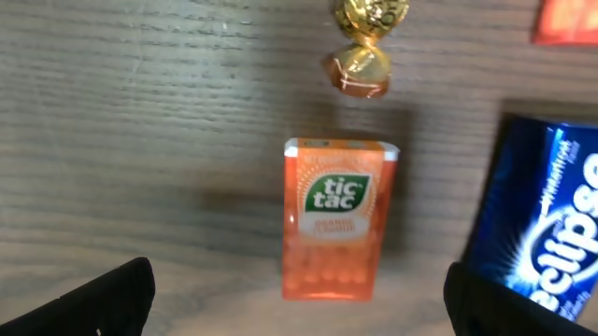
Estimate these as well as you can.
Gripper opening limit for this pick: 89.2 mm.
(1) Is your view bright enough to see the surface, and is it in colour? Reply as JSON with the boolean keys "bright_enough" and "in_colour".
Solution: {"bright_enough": true, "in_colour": true}
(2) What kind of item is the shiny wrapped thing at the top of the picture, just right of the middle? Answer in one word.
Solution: Candy
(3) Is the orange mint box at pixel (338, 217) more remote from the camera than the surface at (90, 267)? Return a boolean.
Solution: false
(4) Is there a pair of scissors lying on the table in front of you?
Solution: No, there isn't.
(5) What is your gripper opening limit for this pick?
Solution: 89.2 mm
